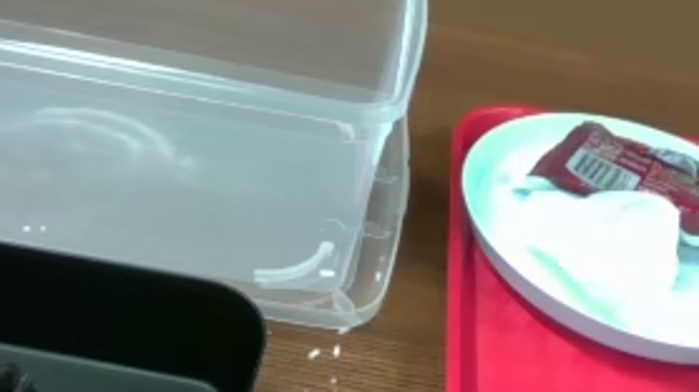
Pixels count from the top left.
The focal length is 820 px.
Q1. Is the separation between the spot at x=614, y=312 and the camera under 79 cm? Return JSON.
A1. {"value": true}

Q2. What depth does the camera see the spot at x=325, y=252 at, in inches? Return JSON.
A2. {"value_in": 14.4}

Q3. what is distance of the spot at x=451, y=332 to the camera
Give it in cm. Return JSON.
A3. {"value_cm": 34.4}

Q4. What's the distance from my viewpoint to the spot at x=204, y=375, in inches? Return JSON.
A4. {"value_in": 12.3}

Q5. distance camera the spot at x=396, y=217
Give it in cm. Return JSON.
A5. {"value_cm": 40.7}

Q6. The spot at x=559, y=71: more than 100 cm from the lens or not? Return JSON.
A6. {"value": false}

